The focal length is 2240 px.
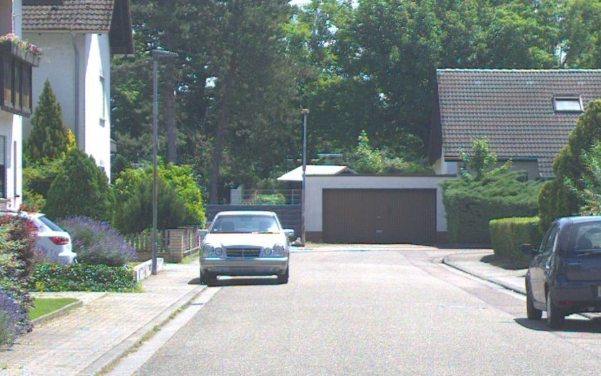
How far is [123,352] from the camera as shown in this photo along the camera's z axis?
2260 cm

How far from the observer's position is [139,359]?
22.4 metres

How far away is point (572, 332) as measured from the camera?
86.8ft

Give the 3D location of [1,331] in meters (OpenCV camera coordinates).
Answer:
(-3.05, 1.45, 22.90)

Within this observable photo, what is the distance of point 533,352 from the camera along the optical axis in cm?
2272

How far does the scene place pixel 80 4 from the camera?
2533 inches

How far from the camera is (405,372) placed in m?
19.8

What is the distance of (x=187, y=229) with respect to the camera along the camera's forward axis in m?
59.2

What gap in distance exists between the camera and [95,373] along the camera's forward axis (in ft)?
65.9

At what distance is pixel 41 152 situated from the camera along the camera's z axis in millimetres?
52590
